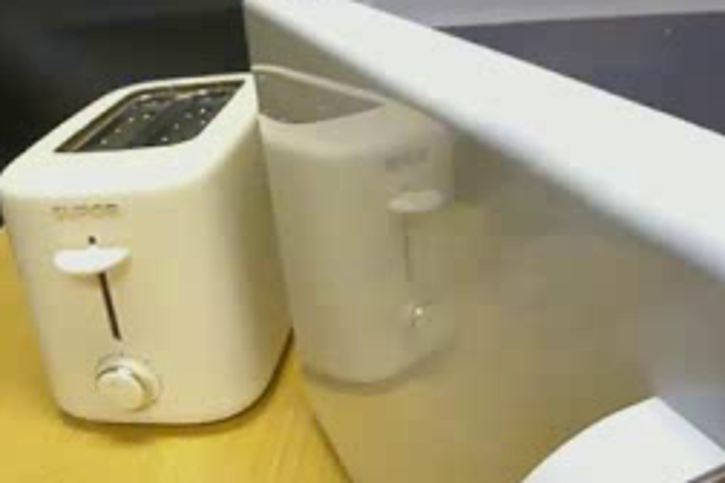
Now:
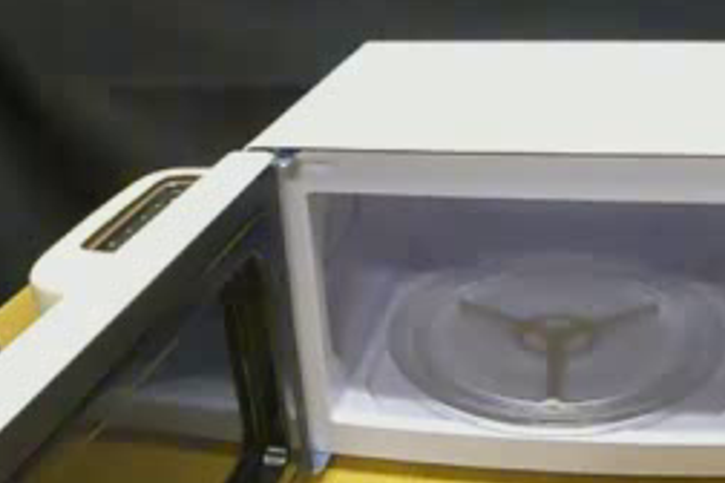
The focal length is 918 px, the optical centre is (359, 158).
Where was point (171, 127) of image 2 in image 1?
[112, 62]
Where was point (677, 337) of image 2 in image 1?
out of view
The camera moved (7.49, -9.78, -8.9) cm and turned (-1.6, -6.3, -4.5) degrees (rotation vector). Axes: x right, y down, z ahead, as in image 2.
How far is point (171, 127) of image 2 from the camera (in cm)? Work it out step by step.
In image 1: (112, 62)
Lens distortion: too large to triangulate
Depth by eye ~ 93.0 cm
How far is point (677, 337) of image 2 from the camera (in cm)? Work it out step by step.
In image 1: out of view, so can't triangulate
Depth by eye ~ 61.7 cm
